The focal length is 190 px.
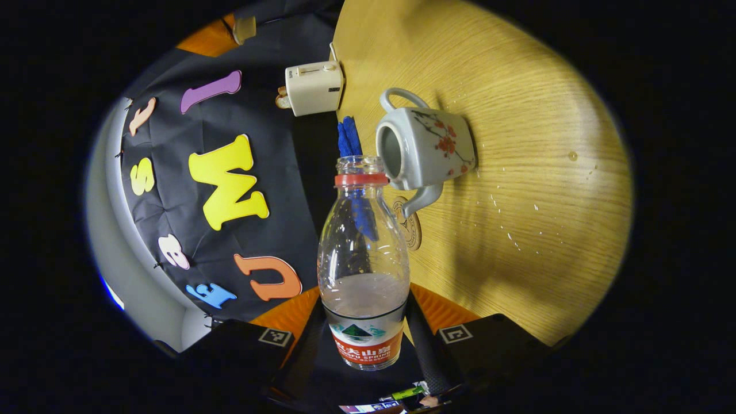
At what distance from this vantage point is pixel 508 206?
0.331ft

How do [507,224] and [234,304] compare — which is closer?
[507,224]

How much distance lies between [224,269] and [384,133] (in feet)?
2.889

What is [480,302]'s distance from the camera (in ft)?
0.452

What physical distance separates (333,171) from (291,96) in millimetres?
307

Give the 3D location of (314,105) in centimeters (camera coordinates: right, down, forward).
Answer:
(-15.1, -34.7, 43.6)

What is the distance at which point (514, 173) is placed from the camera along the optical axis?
0.293ft

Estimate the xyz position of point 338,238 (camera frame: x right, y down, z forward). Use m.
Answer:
(-0.015, 0.016, 0.094)

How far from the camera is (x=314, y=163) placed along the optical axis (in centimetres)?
56.7

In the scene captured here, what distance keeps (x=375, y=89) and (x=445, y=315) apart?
1.085 ft

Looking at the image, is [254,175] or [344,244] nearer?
[344,244]

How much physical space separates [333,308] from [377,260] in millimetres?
43

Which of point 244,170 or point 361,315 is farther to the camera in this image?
point 244,170

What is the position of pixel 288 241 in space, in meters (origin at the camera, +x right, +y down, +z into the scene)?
(-0.278, 0.124, 0.607)

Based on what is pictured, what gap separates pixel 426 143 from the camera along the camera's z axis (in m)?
0.097

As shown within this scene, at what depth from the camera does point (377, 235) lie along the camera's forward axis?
3.66 inches

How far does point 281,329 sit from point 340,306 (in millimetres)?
37

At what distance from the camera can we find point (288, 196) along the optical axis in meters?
0.569

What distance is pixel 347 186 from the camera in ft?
0.312

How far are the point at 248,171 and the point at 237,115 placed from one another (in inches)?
10.26

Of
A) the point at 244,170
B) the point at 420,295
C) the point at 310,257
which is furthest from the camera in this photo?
the point at 310,257

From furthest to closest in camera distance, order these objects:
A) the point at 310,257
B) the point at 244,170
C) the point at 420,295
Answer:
the point at 310,257 > the point at 244,170 > the point at 420,295

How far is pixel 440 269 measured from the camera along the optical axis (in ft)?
0.687
